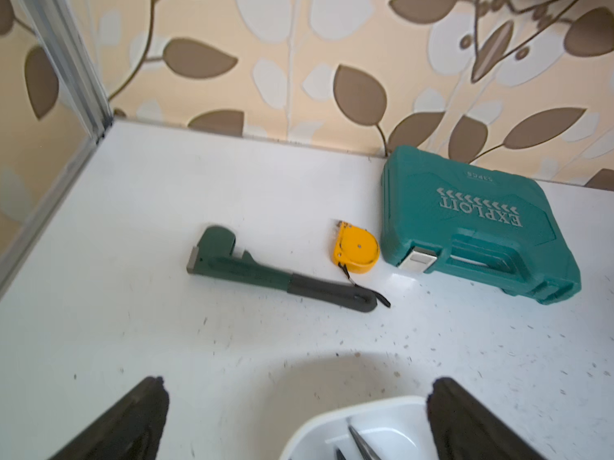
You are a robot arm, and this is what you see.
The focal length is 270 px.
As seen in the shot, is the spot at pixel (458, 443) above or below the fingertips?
below
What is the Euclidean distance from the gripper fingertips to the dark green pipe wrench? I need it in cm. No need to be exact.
24 cm
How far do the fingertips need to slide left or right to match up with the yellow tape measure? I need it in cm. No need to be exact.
right by 7 cm
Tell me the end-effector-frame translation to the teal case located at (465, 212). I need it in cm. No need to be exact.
right by 23 cm / down by 5 cm / forward by 28 cm
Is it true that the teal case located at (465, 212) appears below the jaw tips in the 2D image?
no
